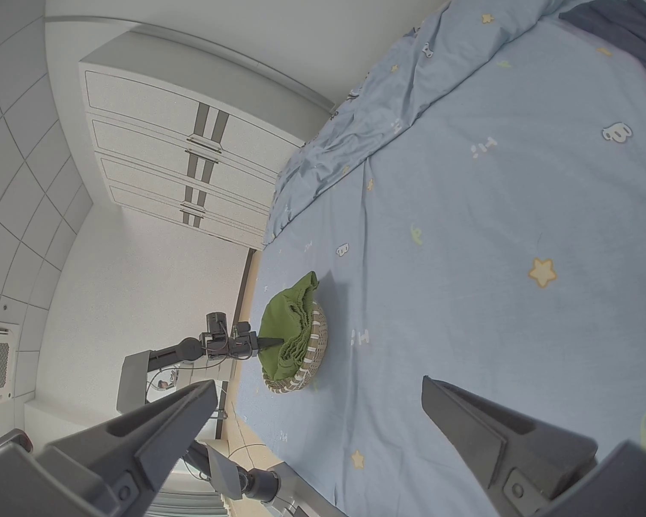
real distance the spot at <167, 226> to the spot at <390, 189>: 358.9 centimeters
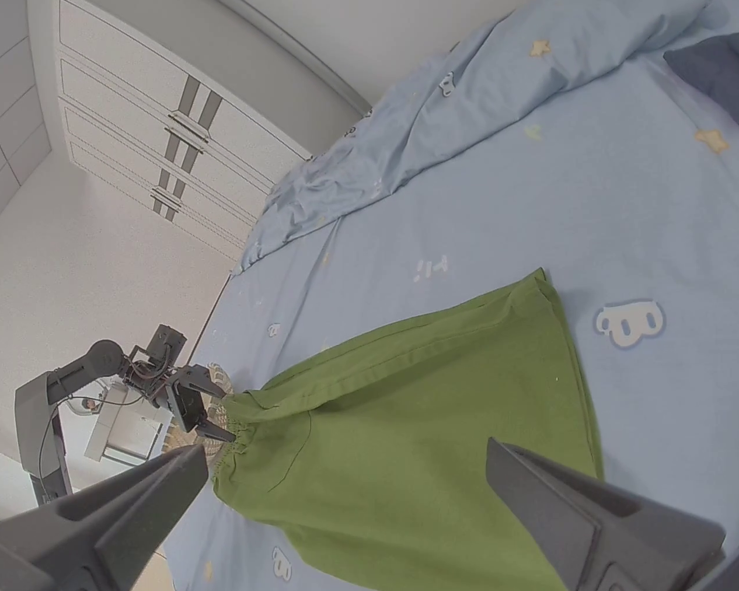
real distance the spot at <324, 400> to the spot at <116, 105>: 189.9 centimeters
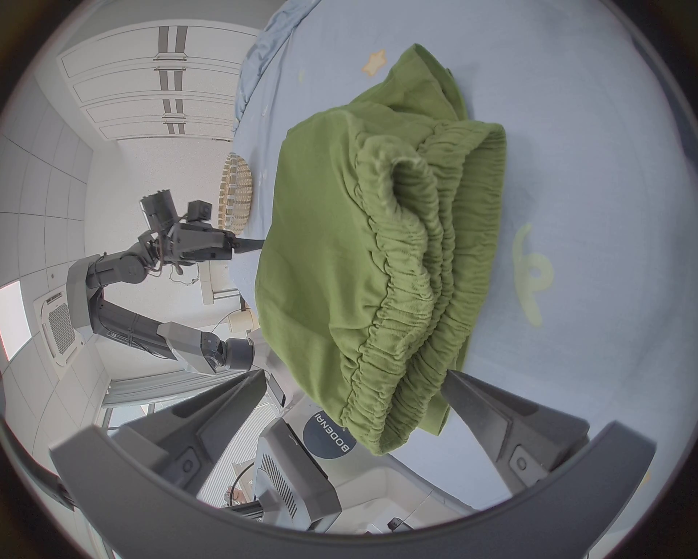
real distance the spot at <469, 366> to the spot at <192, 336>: 50.5 centimeters
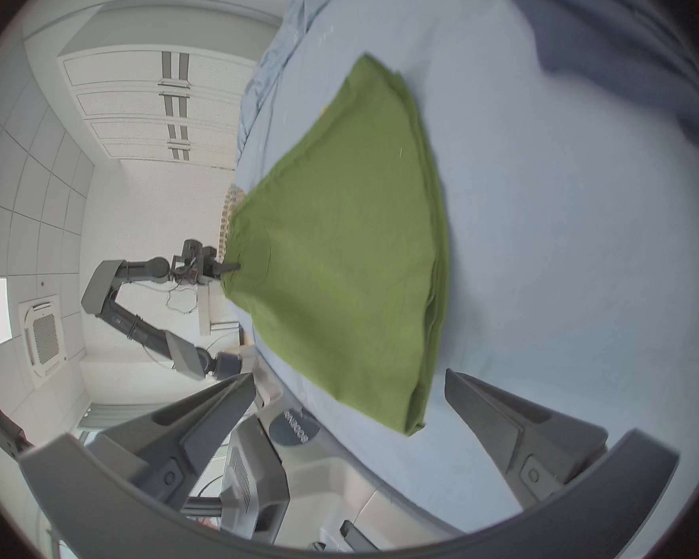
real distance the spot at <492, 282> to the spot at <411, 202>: 7.1 centimeters
